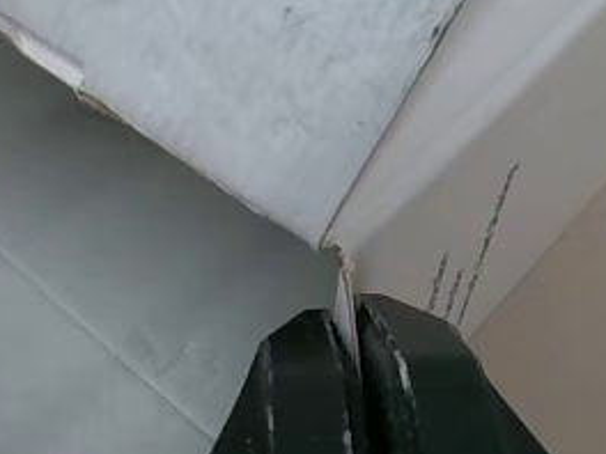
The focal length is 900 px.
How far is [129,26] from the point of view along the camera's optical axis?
97 mm

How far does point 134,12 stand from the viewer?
0.10m

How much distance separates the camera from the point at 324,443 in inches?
2.72

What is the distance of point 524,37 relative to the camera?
0.348ft

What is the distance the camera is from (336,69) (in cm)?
8.9

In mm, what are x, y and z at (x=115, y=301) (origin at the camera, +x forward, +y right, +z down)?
(184, -39, 16)

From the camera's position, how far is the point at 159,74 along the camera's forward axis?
0.10 meters

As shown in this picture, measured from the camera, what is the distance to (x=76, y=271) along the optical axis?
0.19m

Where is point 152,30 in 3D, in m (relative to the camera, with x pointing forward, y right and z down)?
(0.096, -0.016, -0.021)

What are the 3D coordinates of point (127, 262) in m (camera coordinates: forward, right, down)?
(0.191, -0.038, 0.008)

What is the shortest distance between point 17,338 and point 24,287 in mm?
13

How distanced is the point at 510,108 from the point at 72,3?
51 mm

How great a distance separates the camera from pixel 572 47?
11.1 centimetres

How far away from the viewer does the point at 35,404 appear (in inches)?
6.69
